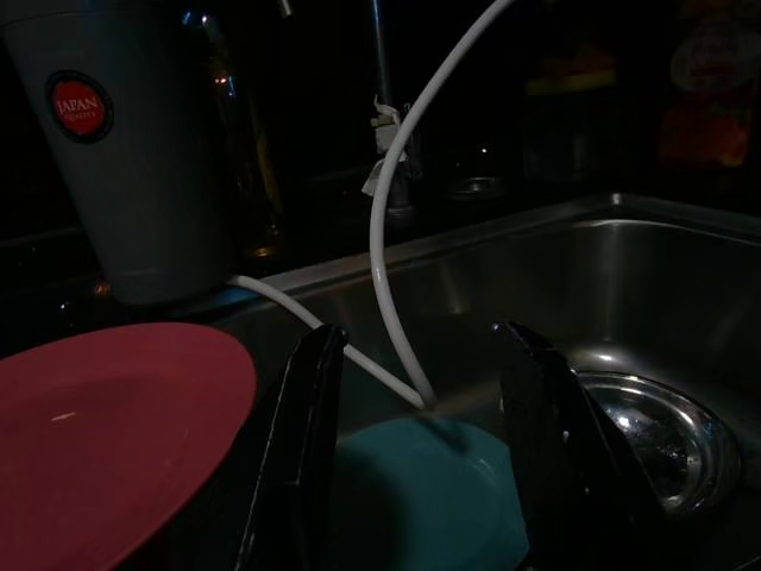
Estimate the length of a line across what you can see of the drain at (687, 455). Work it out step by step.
Actual size: about 12.1 cm
Edges: (635, 376), (718, 502)
Size in the image = sqrt((718 - 635)^2 + (502 - 376)^2) = 151 px
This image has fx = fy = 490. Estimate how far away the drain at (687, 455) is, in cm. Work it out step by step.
Distance = focal length * actual size / size in the image = 490 * 12.1 / 151 = 39.3 cm
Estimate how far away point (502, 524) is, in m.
0.399
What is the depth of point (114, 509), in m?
0.189
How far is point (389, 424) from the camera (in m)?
0.516
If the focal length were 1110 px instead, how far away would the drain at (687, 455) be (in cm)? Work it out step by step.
Distance = focal length * actual size / size in the image = 1110 * 12.1 / 151 = 88.9 cm
